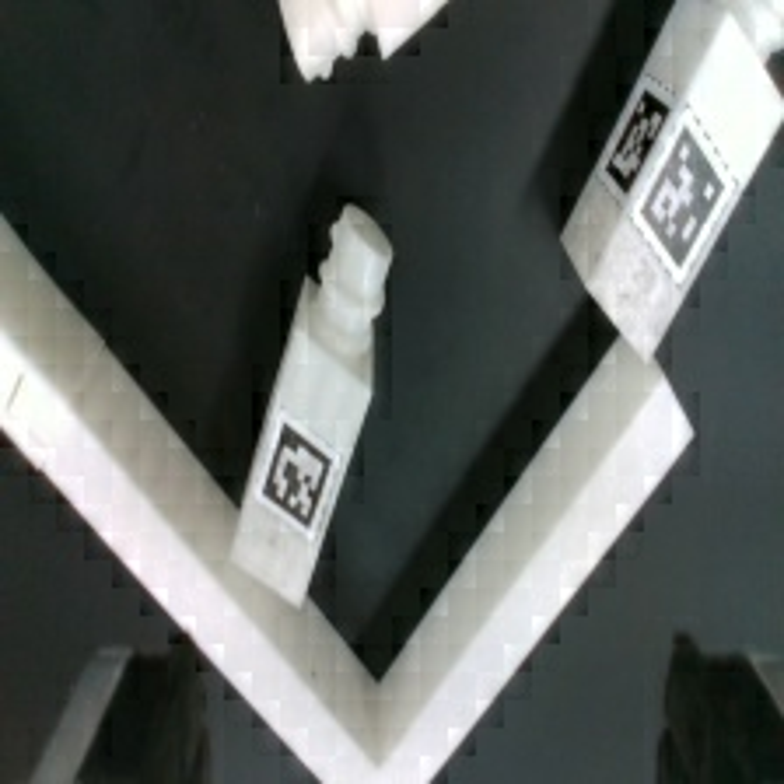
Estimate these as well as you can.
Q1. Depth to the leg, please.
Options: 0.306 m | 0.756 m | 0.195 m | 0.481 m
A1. 0.195 m

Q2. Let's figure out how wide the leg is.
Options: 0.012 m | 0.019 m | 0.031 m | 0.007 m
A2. 0.031 m

